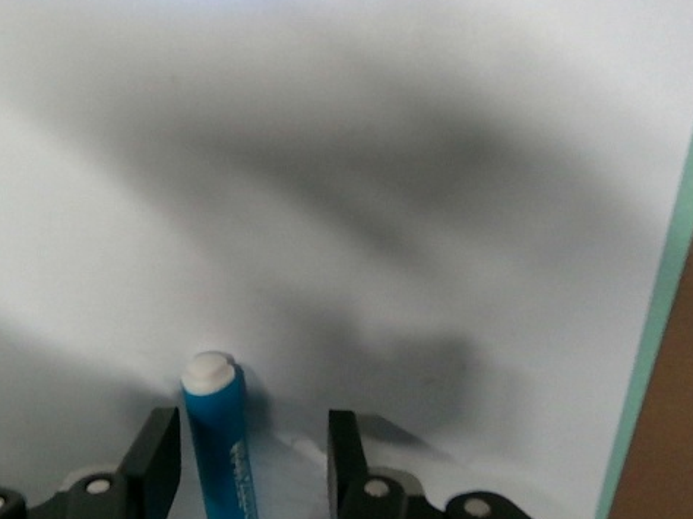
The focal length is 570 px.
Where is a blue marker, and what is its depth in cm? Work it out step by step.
Position in the image: (221, 471)
Opposite edges: (200, 472), (250, 466)
Size in pixels = √((250 - 200)² + (472 - 466)²) = 50 px
Actual size ≈ 1.5 cm
Depth = focal length · actual size / size in pixels = 570 · 1.5 / 50 = 17.1 cm
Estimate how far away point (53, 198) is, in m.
0.159
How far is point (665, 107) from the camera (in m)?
0.131
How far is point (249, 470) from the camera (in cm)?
16.9
